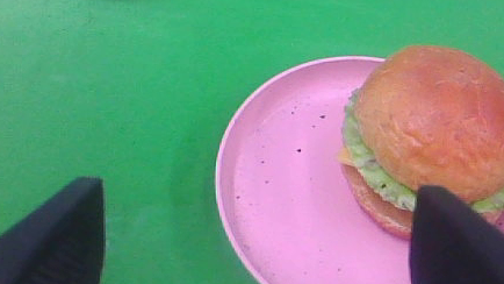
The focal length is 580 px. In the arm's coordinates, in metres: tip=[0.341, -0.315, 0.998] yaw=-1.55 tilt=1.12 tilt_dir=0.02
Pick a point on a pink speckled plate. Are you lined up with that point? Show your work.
Pink speckled plate: at (281, 203)
Where the gripper would land, going straight down: below the picture
Offset right in the picture: about 0.020 m
Offset up in the picture: about 0.149 m
Picture right, in the arm's axes = (cos(yaw), sin(yaw)) = (cos(-1.55), sin(-1.55)) = (0.021, -1.000)
Picture up, in the arm's axes = (-sin(yaw), cos(yaw)) = (1.000, 0.021)
Move = offset right * picture right + offset up * picture up = 0.020 * (0.021, -1.000) + 0.149 * (1.000, 0.021) = (0.149, -0.017) m
Target = tip + move = (0.341, -0.315) + (0.149, -0.017) = (0.490, -0.332) m
Distance to move = sqrt(0.149^2 + (-0.017)^2) = 0.150 m
Lined up (within 0.02 m)? 0.150 >= 0.02, so no
